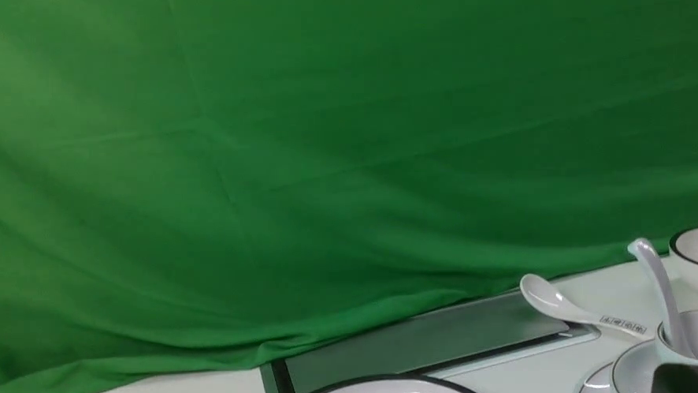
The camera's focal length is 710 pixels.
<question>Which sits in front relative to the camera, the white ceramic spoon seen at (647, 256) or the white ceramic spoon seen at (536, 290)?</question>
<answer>The white ceramic spoon seen at (647, 256)</answer>
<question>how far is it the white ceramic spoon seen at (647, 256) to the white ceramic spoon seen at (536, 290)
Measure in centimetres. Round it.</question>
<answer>21 centimeters</answer>
